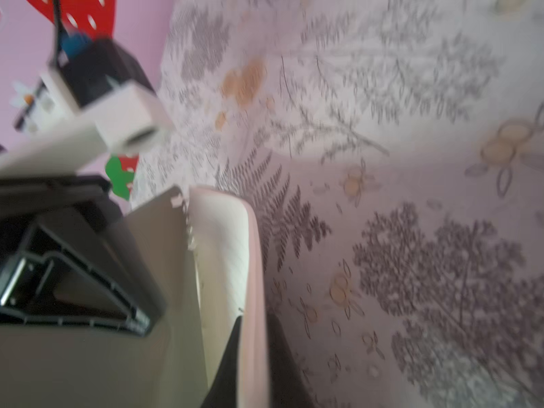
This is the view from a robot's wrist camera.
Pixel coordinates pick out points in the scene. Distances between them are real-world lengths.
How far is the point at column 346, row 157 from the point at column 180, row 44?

0.355 m

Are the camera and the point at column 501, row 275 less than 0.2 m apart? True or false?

true

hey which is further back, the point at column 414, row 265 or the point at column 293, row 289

the point at column 293, row 289

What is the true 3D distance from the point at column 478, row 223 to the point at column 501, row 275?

0.019 m

